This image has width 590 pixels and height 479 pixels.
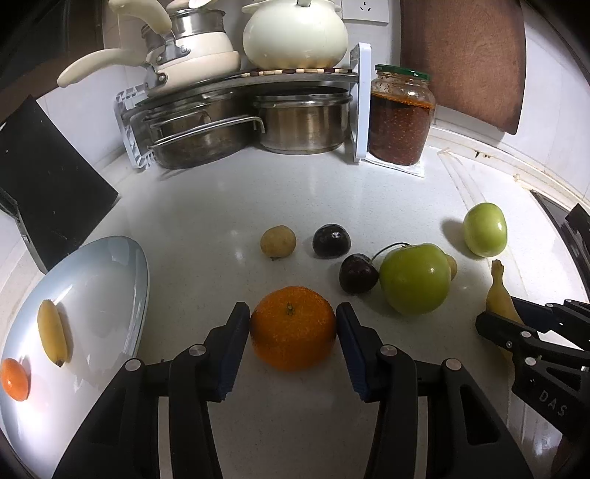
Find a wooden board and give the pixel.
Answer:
(461,54)

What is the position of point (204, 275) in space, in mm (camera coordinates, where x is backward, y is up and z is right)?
(-172, -28, -73)

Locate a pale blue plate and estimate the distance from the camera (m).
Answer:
(107, 272), 0.164 m

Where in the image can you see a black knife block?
[48, 191]

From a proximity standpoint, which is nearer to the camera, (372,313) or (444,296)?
(444,296)

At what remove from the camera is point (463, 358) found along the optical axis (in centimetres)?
10.6

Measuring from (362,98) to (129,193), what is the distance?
36.8 centimetres

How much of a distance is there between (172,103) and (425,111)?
358 mm

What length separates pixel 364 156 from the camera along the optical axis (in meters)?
0.277

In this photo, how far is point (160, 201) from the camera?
0.263 metres

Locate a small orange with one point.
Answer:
(14, 378)

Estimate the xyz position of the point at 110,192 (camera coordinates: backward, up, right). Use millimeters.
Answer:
(-259, 76, -282)

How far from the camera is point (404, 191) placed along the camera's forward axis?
24.8 centimetres

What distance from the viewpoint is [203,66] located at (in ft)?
0.780

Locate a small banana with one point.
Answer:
(54, 332)

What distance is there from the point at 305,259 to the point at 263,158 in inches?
8.27

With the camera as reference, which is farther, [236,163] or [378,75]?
[236,163]

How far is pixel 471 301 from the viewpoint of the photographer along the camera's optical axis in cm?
13.7

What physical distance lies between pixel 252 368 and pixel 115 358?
0.344 ft

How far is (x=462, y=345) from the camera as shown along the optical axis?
11.3 centimetres

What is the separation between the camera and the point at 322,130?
12.01 inches

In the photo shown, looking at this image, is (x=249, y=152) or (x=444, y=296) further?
(x=249, y=152)

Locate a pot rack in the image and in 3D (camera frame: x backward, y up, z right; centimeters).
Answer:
(236, 121), at (-28.5, 16.8, -8.2)
